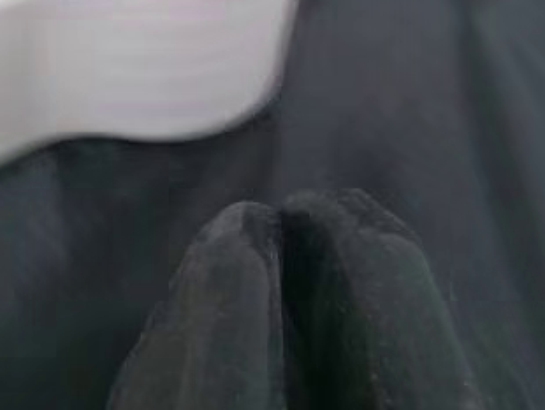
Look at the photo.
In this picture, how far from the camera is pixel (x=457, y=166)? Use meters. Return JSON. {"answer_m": 0.133}
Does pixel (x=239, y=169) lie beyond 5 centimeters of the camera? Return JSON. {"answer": true}
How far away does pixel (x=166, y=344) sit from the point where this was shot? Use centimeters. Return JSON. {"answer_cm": 6.4}
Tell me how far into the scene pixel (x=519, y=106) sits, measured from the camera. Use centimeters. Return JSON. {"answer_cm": 14.6}
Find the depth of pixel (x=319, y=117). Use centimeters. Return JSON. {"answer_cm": 13.3}
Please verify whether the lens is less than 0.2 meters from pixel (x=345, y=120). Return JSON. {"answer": true}
